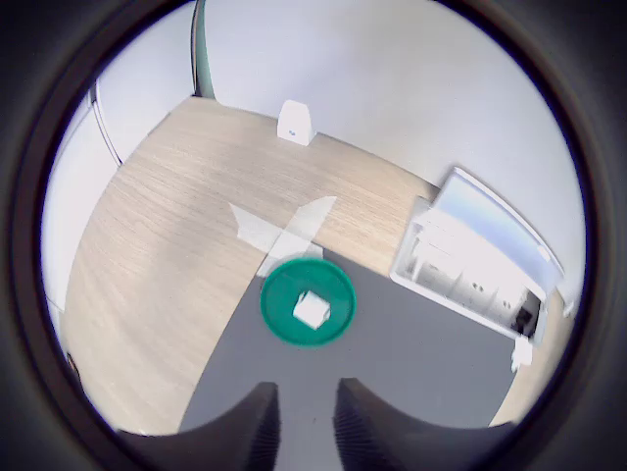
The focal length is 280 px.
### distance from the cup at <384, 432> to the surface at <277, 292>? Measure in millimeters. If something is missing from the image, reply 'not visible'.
not visible

### please estimate depth for the surface at <277, 267>
Measure in millimeters.
258

